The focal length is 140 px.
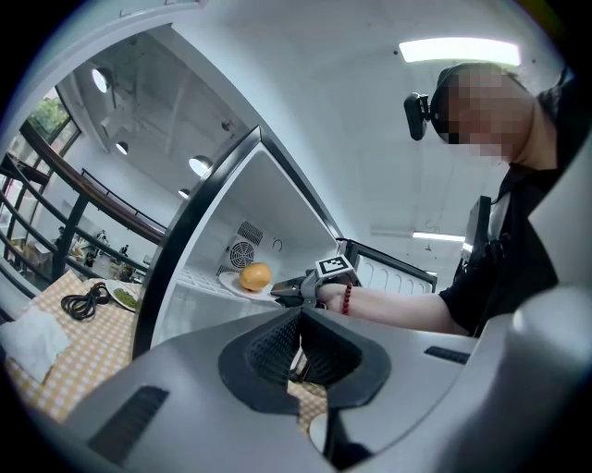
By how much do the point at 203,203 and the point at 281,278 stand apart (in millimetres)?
421

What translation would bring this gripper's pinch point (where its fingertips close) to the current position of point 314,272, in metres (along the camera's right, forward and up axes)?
(0.024, 0.163, -0.017)

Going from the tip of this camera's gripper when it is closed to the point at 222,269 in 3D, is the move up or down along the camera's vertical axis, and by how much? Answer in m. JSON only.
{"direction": "down", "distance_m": 0.038}

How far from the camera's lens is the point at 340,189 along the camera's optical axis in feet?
7.71

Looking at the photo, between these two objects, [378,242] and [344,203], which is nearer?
[344,203]

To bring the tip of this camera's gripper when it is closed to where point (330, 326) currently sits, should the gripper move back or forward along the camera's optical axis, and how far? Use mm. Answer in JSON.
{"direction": "back", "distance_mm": 34}

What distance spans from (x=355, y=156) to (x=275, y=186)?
2.89 meters

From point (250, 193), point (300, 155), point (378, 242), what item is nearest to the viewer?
point (250, 193)

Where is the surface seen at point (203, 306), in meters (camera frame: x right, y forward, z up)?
(-0.266, 0.328, -0.194)

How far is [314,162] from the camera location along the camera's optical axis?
1662 mm

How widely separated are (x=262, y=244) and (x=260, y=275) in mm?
183

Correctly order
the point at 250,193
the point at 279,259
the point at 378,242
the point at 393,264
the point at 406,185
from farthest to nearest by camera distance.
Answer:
the point at 378,242
the point at 406,185
the point at 279,259
the point at 393,264
the point at 250,193

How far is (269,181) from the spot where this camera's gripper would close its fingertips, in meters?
0.24

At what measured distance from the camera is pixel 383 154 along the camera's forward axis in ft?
7.02

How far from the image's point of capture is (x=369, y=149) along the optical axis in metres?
2.17

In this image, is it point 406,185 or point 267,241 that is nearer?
point 267,241

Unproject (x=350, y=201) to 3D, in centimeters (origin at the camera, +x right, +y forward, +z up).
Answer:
(107.1, 271.9, 74.3)

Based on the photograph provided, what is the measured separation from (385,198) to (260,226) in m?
3.46

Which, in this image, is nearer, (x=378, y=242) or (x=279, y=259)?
(x=279, y=259)

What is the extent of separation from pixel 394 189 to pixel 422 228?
1.62 m

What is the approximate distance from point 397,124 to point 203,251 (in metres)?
2.91

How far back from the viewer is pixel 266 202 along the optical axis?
34.3 cm

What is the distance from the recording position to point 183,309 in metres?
0.28

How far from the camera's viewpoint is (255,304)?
1.528ft

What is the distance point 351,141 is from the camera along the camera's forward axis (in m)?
2.17

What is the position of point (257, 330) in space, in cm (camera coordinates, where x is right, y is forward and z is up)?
(-2.3, 6.9, -5.3)

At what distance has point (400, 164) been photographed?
7.027 feet
